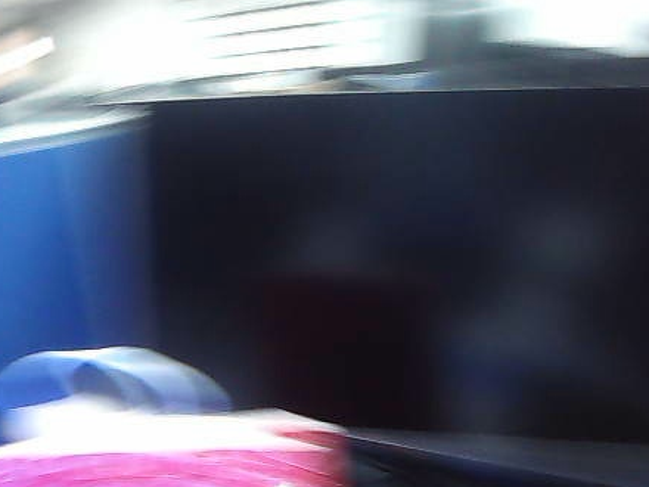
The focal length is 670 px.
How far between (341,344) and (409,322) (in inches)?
2.99

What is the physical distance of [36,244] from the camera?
92.9 centimetres

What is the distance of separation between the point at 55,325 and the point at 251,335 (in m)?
0.412

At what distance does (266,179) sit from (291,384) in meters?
0.216

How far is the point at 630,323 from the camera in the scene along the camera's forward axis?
0.554 m

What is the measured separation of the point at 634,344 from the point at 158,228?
0.471 meters

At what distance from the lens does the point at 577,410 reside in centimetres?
59.0

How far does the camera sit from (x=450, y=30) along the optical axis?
1008 mm

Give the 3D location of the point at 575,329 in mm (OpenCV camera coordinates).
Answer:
(213, 73, 571)

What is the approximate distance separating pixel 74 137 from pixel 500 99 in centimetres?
65.5

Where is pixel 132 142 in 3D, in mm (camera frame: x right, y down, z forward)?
(-201, -105, 701)

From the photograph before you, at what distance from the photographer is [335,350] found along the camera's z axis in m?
0.666

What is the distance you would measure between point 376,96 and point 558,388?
30.2 centimetres

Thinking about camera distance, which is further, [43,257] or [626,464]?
[43,257]

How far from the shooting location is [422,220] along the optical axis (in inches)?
23.53

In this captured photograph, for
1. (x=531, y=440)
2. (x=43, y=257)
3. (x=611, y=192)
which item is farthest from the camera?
(x=43, y=257)

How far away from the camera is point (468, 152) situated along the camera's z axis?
22.37 inches

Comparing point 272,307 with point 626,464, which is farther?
point 272,307

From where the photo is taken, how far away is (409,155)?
588 mm

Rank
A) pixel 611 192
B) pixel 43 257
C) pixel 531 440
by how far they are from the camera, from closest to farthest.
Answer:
pixel 611 192 < pixel 531 440 < pixel 43 257

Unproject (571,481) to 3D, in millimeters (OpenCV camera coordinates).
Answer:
(267, 257, 725)

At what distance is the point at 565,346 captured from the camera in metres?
0.578

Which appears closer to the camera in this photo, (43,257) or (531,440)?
(531,440)
